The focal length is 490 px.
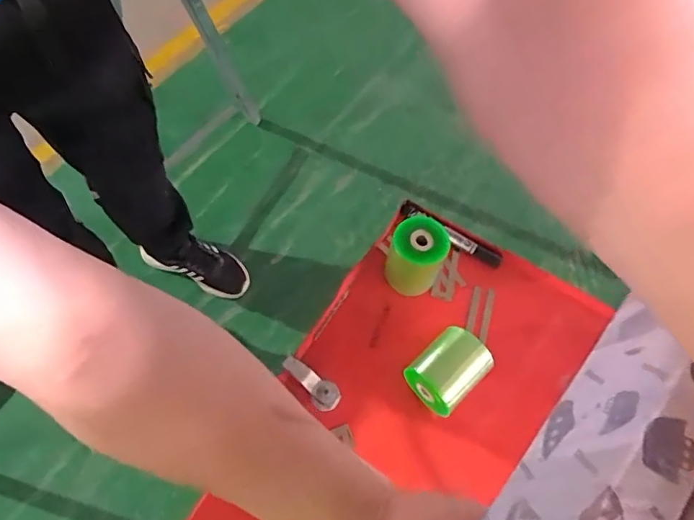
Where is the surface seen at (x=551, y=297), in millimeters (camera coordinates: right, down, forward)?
(247, 46, 607)

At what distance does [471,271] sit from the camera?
62.5 cm

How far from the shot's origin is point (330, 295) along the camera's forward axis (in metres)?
1.374

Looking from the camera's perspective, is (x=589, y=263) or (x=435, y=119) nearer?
(x=589, y=263)

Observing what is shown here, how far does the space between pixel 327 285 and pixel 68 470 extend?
772 millimetres

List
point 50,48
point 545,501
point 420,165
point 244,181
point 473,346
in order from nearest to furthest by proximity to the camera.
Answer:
1. point 545,501
2. point 473,346
3. point 50,48
4. point 244,181
5. point 420,165

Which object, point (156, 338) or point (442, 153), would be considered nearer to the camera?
point (156, 338)

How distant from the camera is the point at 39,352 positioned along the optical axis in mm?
265

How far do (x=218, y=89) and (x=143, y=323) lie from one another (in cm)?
123.7

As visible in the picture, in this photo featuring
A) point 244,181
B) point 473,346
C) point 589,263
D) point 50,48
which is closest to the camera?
point 473,346

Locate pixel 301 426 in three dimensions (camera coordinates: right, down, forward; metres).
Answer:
(-0.029, 0.107, 0.311)

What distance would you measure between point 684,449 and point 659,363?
0.152 feet

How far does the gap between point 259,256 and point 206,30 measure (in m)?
0.589

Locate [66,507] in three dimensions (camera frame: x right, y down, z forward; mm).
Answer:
(-618, 546, 1033)

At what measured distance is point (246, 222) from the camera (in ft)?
4.713

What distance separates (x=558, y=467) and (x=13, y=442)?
121.8 cm

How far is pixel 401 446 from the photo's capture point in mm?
527

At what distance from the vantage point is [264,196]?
151.1 cm

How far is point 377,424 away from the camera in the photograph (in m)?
0.541

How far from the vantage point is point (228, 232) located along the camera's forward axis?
1.396m

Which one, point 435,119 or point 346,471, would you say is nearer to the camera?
point 346,471

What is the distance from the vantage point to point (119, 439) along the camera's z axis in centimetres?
28.3

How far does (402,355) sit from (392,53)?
4.529 ft
